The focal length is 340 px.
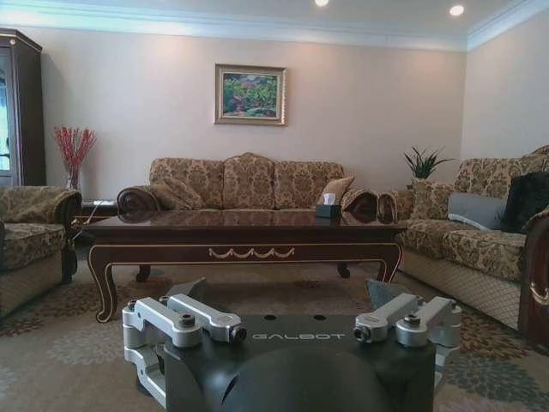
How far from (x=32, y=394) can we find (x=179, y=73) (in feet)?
10.696

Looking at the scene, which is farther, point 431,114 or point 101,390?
point 431,114

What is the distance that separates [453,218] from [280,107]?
217.3 centimetres

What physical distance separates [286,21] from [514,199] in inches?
116.41

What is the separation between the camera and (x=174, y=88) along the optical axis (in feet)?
11.934

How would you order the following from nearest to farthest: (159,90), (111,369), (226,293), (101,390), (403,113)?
(101,390), (111,369), (226,293), (159,90), (403,113)

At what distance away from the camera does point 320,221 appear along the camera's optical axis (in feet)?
6.389

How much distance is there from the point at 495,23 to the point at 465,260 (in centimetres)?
313.6

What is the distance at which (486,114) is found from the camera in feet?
12.100

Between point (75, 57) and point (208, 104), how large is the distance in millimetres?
1455

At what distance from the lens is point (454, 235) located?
1975 mm

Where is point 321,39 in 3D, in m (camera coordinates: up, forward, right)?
(1.910, 3.772, 0.570)

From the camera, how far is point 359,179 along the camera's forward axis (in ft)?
12.877

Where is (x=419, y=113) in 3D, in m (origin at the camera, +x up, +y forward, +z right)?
(1.121, 3.964, 1.769)

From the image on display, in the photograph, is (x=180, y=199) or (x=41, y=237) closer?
(x=41, y=237)

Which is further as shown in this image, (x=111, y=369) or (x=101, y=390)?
(x=111, y=369)

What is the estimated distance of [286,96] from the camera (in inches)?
148.75

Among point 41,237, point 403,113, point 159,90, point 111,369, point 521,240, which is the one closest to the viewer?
point 111,369

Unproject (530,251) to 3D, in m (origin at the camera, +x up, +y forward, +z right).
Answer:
(-0.190, 1.476, 1.153)

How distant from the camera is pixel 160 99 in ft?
11.912

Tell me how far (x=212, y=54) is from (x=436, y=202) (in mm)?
2733

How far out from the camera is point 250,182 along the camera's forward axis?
349.9 cm

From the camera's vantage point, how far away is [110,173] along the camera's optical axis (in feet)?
11.930
